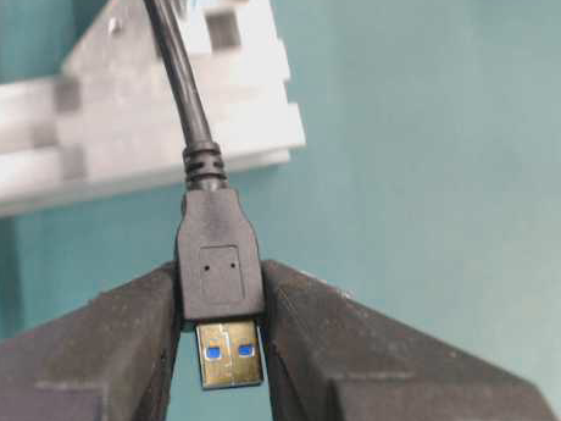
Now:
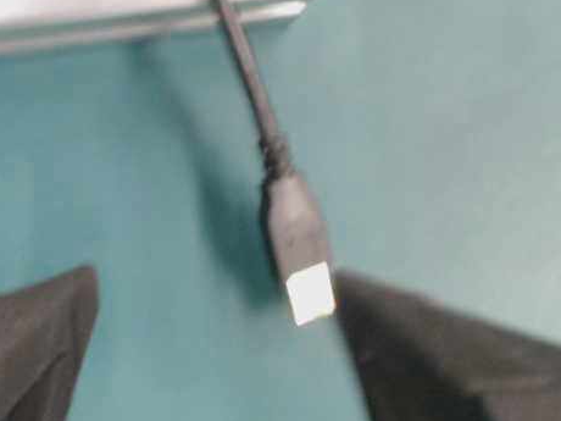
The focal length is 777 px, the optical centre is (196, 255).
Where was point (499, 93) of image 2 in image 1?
[490, 218]
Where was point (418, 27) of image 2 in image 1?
[405, 159]
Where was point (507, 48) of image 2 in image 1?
[496, 173]
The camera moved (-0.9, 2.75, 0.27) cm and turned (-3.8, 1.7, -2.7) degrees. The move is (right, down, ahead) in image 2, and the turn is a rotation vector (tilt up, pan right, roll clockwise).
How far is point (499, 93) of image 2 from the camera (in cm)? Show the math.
In image 1: (490, 218)
Lens distortion: small
With the camera's turn undone = (490, 218) rotated by (3.8, -1.7, 2.7) degrees = (468, 180)
Shift in y = 180 - 93 = 87 px
Pixels from centre = 180 - 255 = -75 px
Depth = (focal length · move down - pixels from centre · move ahead) / shift = (777 · 2.75 - (-75) · 0.27) / 87 = (2136.75 - (-20.25)) / 87 = 2157 / 87 = 24.8 cm
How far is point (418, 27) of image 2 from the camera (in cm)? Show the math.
In image 1: (405, 159)
Lens distortion: small
With the camera's turn undone = (405, 159) rotated by (3.8, -1.7, 2.7) degrees = (388, 117)
Shift in y = 117 - 27 = 90 px
Pixels from centre = 117 - 255 = -138 px
Depth = (focal length · move down - pixels from centre · move ahead) / shift = (777 · 2.75 - (-138) · 0.27) / 90 = (2136.75 - (-37.26)) / 90 = 2174.01 / 90 = 24.2 cm
